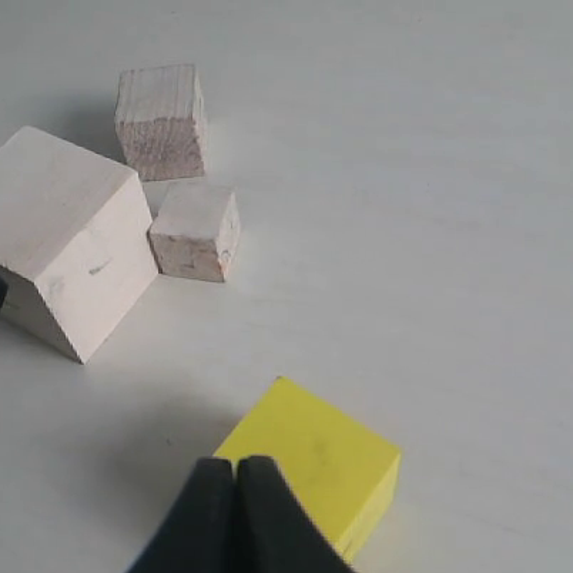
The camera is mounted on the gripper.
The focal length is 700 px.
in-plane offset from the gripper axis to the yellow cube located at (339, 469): 4 cm right, 8 cm down
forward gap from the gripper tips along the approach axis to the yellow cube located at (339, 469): 14 cm
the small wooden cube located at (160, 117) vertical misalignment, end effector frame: 4 cm up
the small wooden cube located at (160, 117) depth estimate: 42 cm
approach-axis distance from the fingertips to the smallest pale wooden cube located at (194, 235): 27 cm
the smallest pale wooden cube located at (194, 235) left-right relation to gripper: left
